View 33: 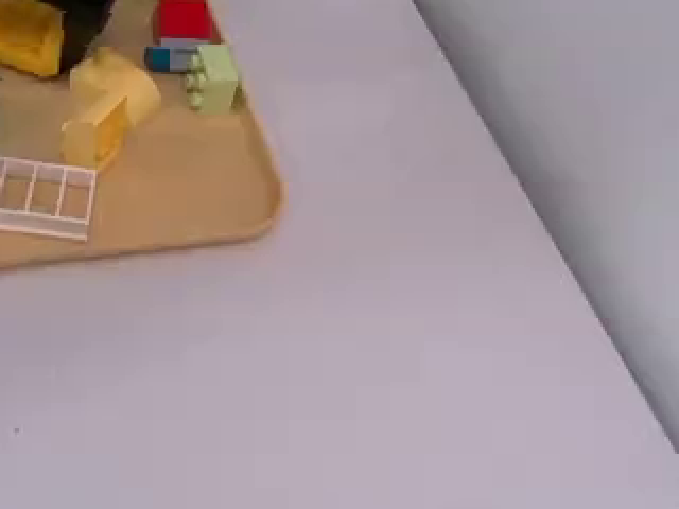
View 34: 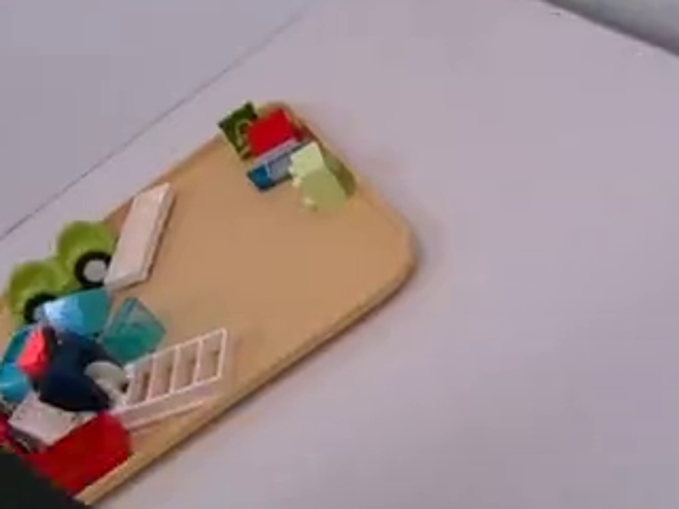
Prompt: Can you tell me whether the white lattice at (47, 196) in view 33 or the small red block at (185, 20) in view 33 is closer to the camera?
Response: white lattice

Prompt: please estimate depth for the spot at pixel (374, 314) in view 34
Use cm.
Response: 45.1

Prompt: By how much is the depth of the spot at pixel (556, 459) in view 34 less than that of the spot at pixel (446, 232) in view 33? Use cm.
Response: 19.0

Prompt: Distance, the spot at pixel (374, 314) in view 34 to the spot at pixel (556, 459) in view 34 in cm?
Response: 13.7

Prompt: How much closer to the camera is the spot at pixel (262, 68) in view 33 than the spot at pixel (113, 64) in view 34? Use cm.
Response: 16.0

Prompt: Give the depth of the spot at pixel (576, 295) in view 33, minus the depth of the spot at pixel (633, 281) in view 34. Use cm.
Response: 14.8

